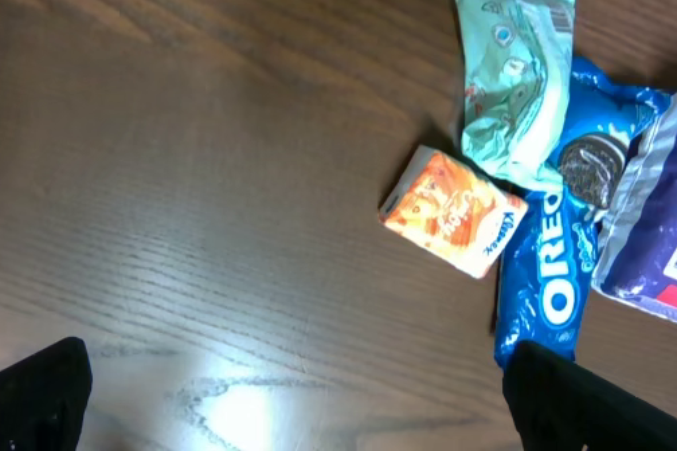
<question>How much is the width of the orange packet at (447, 210) in centimeters? Digits only.</question>
<answer>5.1</answer>
<question>What would a ruler say the orange packet at (447, 210) is, lengthwise in centimeters? Digits only.</question>
<answer>7.2</answer>
<question>Out of the pale teal foil packet at (516, 23) and the Oreo pack at (550, 251), which one is the farther away?</question>
<answer>Oreo pack</answer>
